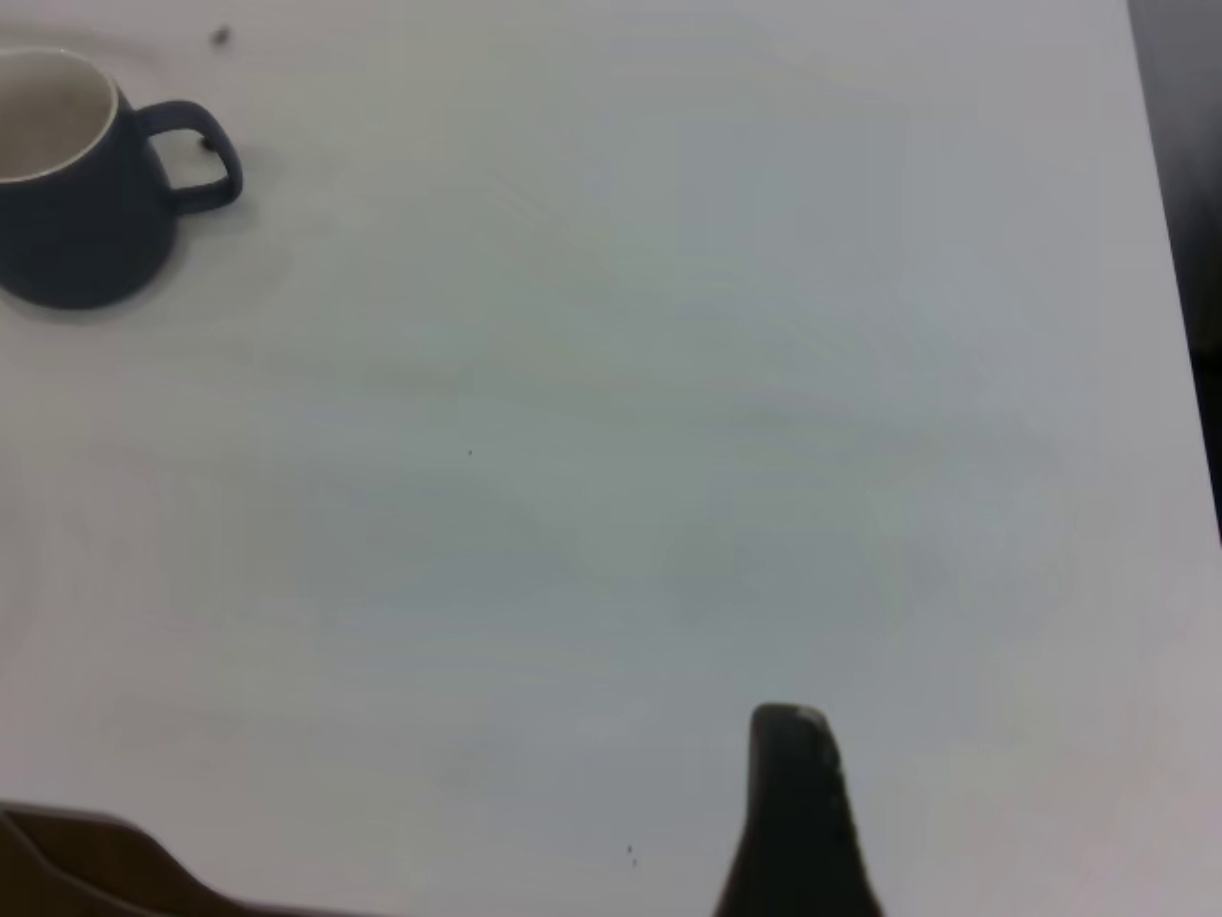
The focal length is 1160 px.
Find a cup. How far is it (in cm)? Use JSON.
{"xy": [77, 190], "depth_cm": 49.0}
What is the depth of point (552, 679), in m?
0.48
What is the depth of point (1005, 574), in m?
0.51
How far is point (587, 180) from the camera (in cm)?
60.5
